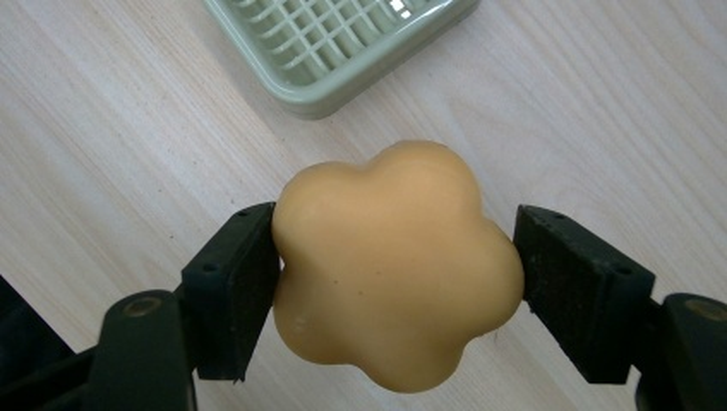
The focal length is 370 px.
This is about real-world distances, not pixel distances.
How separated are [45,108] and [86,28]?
0.154 feet

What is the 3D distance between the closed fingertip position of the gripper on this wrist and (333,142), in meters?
0.092

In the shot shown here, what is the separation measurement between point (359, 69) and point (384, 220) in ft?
0.339

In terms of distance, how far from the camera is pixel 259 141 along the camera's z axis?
192 mm

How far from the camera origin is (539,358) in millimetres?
200

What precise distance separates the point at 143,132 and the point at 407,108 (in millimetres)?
137

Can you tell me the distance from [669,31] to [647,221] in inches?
3.81

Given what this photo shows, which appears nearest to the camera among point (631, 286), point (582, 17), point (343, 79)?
point (631, 286)

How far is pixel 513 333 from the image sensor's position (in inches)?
7.84

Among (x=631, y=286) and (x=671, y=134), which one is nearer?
(x=631, y=286)

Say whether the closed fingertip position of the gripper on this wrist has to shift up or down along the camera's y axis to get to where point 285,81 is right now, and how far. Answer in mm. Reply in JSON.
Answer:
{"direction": "up", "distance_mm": 60}

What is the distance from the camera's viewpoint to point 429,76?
189 millimetres

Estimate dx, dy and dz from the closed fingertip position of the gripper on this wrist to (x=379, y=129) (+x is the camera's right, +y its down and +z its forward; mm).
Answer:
(0, -46, 79)

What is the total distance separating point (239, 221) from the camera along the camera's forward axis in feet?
0.279

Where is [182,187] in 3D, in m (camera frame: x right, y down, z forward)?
(-0.094, -0.009, 0.194)

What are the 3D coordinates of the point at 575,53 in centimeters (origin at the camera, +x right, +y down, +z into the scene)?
(10.8, -7.7, 18.8)

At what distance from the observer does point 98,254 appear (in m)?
0.197

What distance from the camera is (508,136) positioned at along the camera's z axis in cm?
19.2

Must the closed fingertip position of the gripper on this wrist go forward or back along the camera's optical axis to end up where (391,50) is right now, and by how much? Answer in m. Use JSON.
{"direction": "forward", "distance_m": 0.048}

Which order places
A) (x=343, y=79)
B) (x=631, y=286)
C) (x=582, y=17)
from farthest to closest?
(x=582, y=17) > (x=343, y=79) > (x=631, y=286)

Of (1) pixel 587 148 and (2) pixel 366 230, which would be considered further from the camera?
(1) pixel 587 148

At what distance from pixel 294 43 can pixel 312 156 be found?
0.179 ft

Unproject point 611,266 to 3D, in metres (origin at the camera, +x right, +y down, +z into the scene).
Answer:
(0.044, 0.011, 0.066)

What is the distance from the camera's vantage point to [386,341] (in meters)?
0.078

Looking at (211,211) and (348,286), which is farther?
(211,211)

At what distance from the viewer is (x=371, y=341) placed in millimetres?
78

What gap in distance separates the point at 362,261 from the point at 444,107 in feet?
0.452
